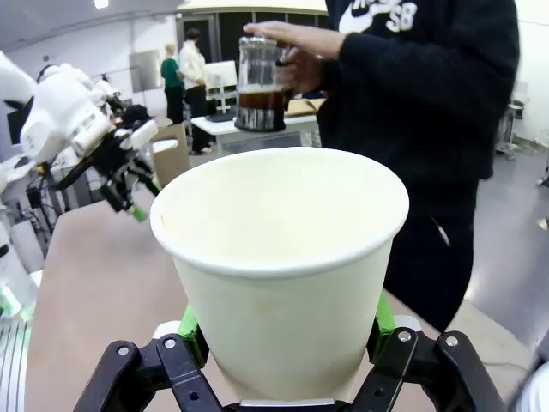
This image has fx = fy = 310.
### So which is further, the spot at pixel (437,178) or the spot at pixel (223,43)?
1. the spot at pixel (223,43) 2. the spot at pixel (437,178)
1

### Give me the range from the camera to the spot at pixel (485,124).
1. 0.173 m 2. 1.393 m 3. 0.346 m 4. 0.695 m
3

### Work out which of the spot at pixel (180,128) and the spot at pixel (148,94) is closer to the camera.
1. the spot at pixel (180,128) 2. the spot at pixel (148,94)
1

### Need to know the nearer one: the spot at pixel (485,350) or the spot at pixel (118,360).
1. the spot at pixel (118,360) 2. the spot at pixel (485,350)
1

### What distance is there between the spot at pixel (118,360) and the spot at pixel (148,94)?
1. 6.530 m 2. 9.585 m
1

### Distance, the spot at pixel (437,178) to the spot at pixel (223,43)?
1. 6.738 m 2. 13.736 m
1

